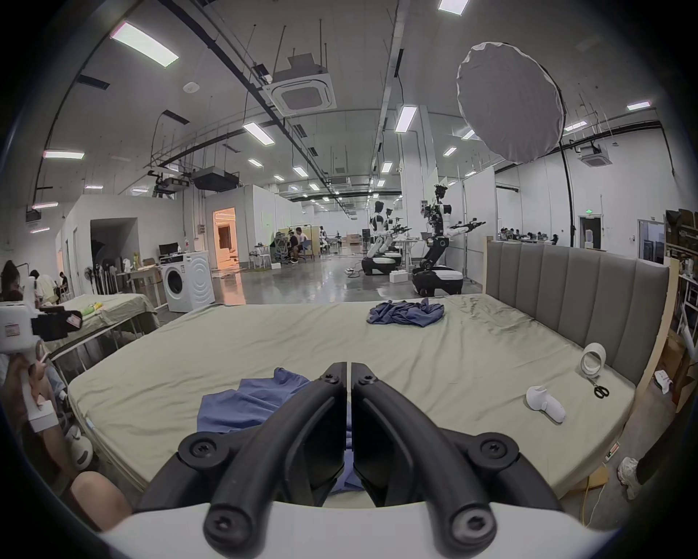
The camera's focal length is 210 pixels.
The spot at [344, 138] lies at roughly 7.0 meters from the camera.
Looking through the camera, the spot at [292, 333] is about 0.8 meters away.
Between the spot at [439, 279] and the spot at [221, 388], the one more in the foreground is the spot at [221, 388].
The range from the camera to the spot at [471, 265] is 3.1 meters.
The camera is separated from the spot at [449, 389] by 0.4 meters.
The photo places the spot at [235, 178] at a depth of 6.3 meters.
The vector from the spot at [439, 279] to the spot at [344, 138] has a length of 7.3 meters.
